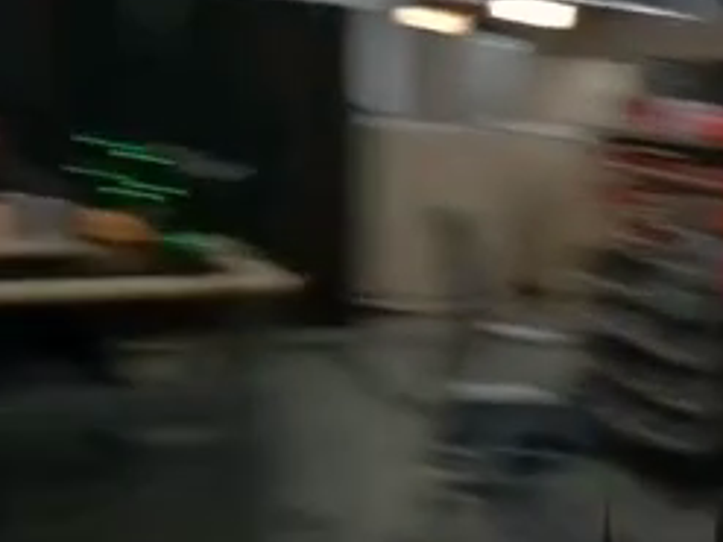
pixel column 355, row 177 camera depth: 4507 millimeters.
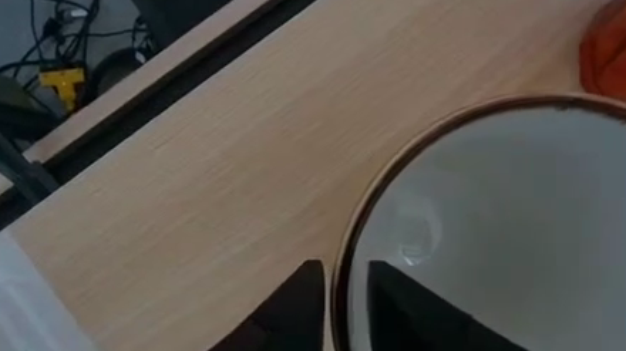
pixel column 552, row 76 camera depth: 213 millimeters.
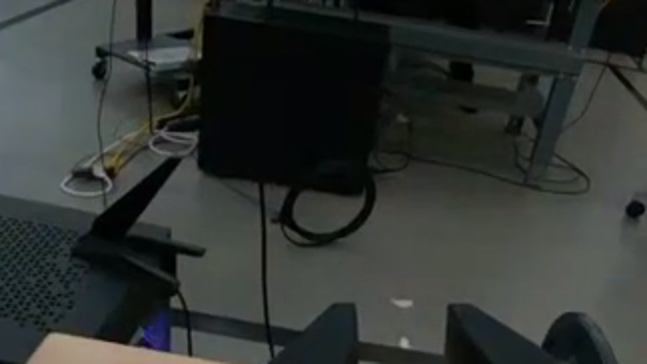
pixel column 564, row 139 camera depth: 3141 millimeters.
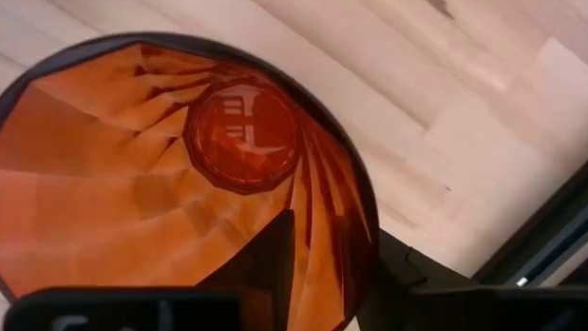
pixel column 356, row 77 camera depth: 166 millimeters.
